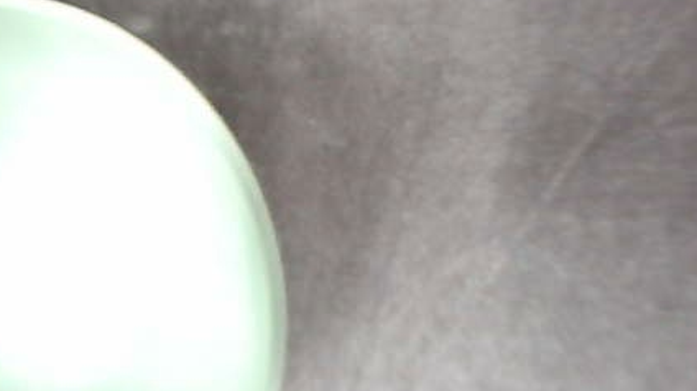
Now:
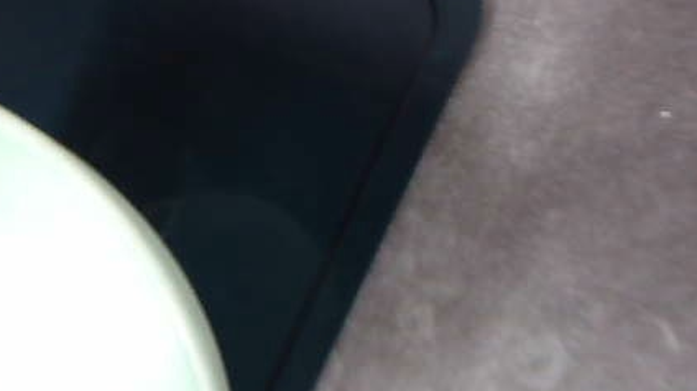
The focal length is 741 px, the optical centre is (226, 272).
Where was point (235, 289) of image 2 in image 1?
out of view
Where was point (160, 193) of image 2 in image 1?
out of view
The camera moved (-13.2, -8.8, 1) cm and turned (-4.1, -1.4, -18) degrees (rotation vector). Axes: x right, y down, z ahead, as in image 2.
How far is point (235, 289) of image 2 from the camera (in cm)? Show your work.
Match in image 1: out of view, so can't triangulate
Depth by eye ~ 21.5 cm
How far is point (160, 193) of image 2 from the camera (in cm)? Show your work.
Match in image 1: out of view, so can't triangulate
Depth by eye ~ 22.0 cm
